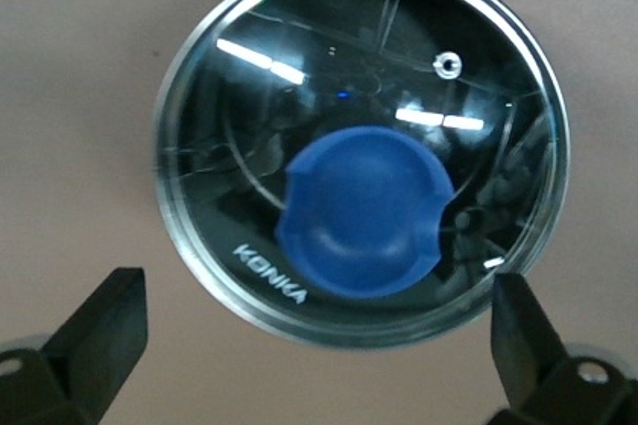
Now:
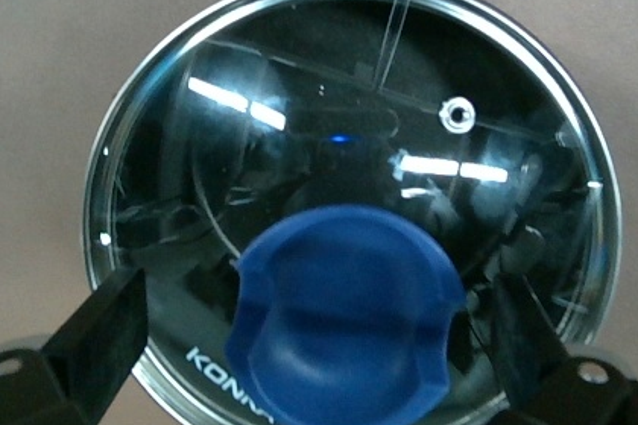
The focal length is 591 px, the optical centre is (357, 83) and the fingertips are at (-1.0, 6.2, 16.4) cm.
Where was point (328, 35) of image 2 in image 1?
[339, 4]
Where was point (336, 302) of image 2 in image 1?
[357, 198]
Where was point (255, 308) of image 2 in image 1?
[301, 203]
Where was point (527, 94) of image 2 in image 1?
[501, 52]
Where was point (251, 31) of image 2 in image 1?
[278, 1]
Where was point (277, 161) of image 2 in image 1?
[294, 108]
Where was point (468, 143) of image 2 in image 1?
[453, 93]
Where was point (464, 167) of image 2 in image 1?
[447, 117]
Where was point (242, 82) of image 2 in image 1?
[266, 44]
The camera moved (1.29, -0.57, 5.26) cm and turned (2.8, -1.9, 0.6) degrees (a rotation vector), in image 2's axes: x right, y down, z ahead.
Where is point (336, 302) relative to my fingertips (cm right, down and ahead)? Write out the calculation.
Match in image 1: (357, 198)
Lens distortion: small
With the camera's turn undone = (357, 198) rotated by (-2.8, 1.9, -0.6) degrees = (378, 228)
Shift in y = 228 − 302 = -74 px
Pixels from centre = 228 − 83 = 145 px
Depth = (focal length × move down − pixels from centre × move ahead) ÷ shift = (591 × (-0.57) − 145 × 5.26) ÷ (-74) = (-336.87 − 762.7) ÷ (-74) = -1099.57 ÷ (-74) = 14.9 cm
Right of the camera = (x − centre x) × depth ÷ focal length = (336 − 357) × 14.9 ÷ 591 = -0.5 cm
Down from the camera = (y − centre y) × depth ÷ focal length = (302 − 83) × 14.9 ÷ 591 = 5.5 cm
From the fingertips = (right, down, depth) − fingertips = (-0.5, 5.5, 14.9) − (-1.0, 6.2, 16.4) = (0.5, -0.7, -1.5) cm
If I closed now, would that point be between the fingertips? yes
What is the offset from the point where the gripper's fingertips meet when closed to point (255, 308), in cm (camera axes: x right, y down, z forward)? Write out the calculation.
Match in image 1: (301, 203)
Lens distortion: small
With the camera's turn undone = (301, 203) rotated by (-2.8, 1.9, -0.6) degrees = (322, 234)
Shift in y = 234 − 308 = -74 px
Pixels from centre = 234 − 83 = 151 px
Depth = (focal length × move down − pixels from centre × move ahead) ÷ shift = (591 × (-0.57) − 151 × 5.26) ÷ (-74) = (-336.87 − 794.26) ÷ (-74) = -1131.13 ÷ (-74) = 15.3 cm
Right of the camera = (x − centre x) × depth ÷ focal length = (255 − 357) × 15.3 ÷ 591 = -2.6 cm
Down from the camera = (y − centre y) × depth ÷ focal length = (308 − 83) × 15.3 ÷ 591 = 5.8 cm
From the fingertips = (right, down, depth) − fingertips = (-2.6, 5.8, 15.3) − (-1.0, 6.2, 16.4) = (-1.6, -0.4, -1.1) cm
If I closed now, would that point be between the fingertips? yes
